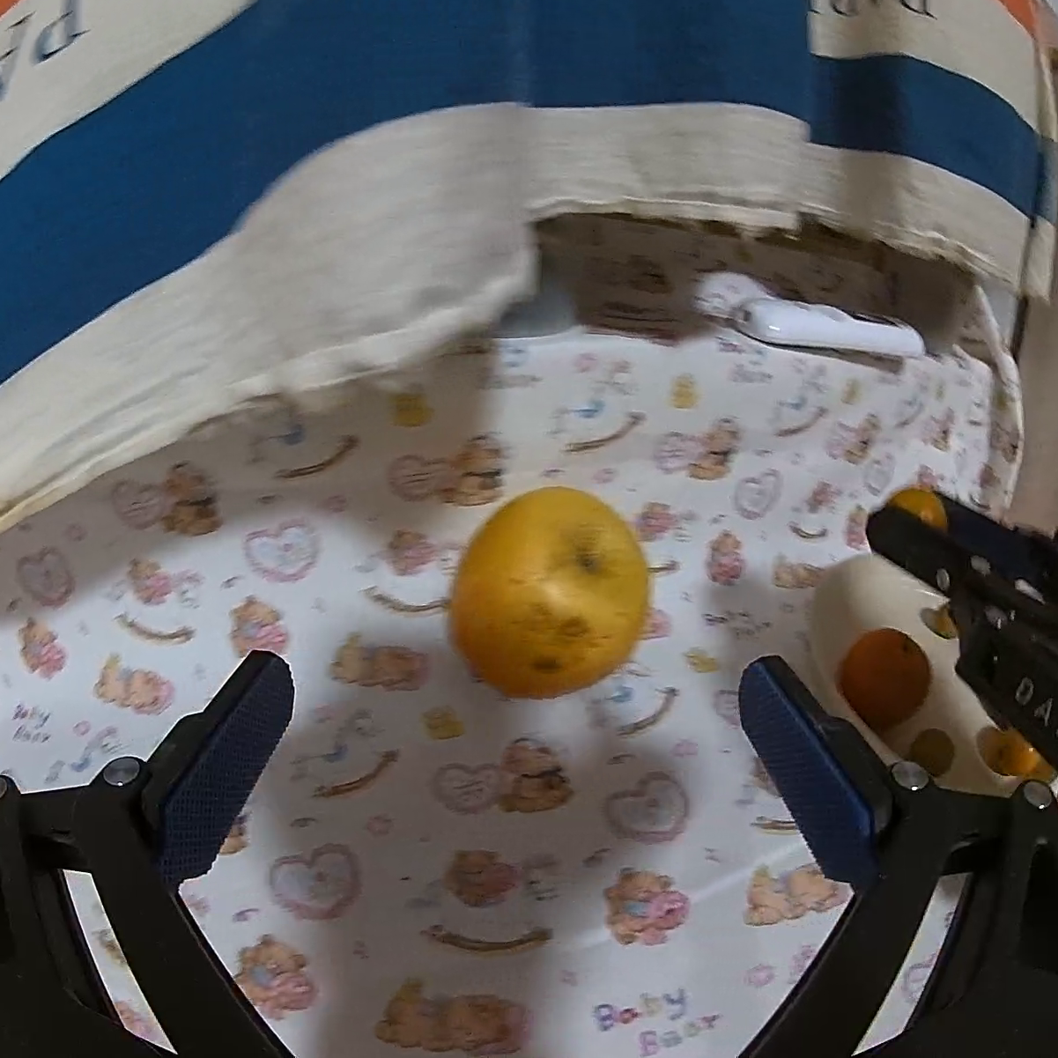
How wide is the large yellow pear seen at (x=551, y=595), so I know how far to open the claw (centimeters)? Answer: 8.8 centimeters
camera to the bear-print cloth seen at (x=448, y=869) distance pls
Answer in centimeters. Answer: 16.3 centimeters
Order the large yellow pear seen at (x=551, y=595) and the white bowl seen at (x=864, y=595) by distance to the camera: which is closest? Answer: the large yellow pear
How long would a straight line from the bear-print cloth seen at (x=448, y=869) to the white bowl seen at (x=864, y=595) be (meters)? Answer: 0.275 meters
